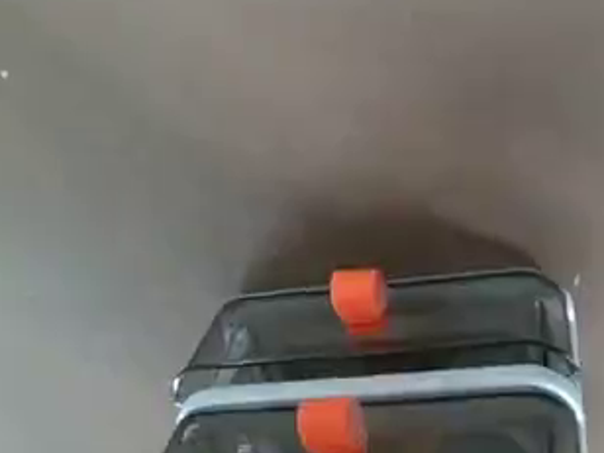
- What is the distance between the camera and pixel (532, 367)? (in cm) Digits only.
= 21.3
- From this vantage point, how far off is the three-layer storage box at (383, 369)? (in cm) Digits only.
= 22.9
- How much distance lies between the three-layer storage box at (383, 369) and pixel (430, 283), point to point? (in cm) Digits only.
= 4.1
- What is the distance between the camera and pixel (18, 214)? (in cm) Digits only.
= 29.5
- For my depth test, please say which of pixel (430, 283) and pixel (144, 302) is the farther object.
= pixel (144, 302)
